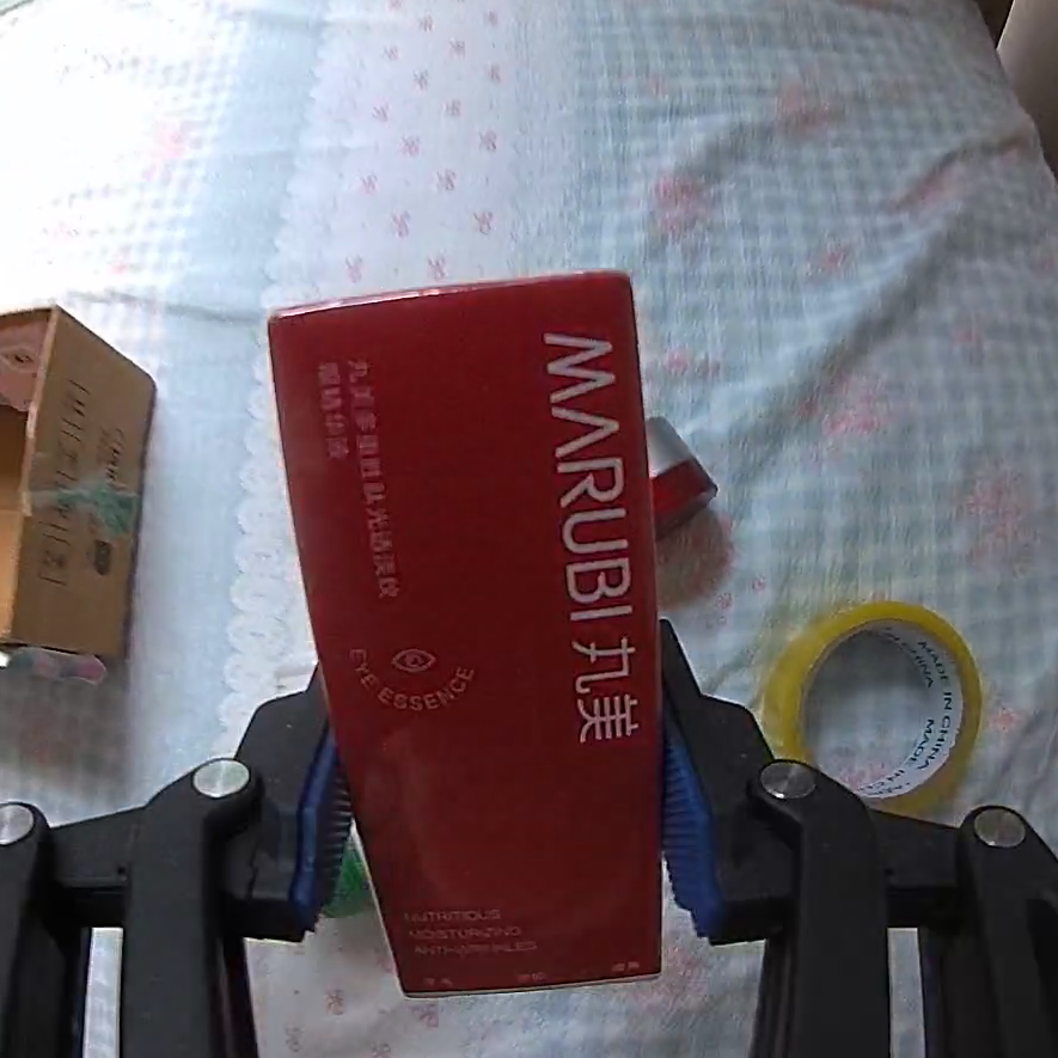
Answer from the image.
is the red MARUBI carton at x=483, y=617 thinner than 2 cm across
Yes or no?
No.
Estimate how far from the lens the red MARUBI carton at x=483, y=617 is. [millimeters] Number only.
83
